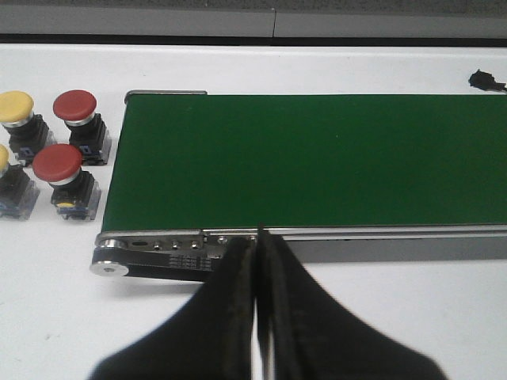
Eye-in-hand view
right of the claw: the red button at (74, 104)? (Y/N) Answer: N
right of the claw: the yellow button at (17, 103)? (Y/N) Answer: N
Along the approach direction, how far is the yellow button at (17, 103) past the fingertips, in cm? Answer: 27
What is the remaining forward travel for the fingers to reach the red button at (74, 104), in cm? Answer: 27
